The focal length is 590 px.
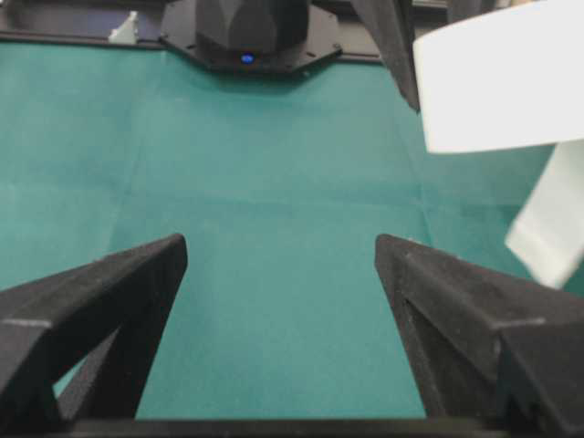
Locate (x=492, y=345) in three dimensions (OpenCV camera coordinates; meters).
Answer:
(0.031, 0.018, 0.089)

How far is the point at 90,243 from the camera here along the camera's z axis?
0.425m

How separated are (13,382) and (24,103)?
53.5cm

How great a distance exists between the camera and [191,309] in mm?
388

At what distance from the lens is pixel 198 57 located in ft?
1.980

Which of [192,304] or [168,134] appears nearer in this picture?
[192,304]

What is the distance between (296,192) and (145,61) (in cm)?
26.0

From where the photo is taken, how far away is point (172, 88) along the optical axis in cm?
59.2

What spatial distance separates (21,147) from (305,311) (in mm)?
288

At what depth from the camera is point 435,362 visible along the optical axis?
0.404ft

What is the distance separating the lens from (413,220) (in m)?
0.473

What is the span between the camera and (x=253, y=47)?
62.5 centimetres

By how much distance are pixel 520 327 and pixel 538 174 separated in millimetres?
494

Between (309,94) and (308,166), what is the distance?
0.125 metres

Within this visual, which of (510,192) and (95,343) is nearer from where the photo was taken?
(95,343)

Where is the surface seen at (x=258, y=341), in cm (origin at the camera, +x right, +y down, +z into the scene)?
(-1.8, 7.2, 37.3)

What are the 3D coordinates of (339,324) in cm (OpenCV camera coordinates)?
(3.4, 6.3, 38.8)

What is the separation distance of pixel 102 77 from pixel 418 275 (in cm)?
54.6

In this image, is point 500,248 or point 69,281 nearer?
point 69,281

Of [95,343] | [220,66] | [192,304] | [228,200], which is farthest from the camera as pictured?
[220,66]

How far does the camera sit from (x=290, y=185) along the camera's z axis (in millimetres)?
492

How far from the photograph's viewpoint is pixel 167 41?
626 millimetres

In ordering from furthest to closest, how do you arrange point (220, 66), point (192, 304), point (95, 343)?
point (220, 66) > point (192, 304) > point (95, 343)
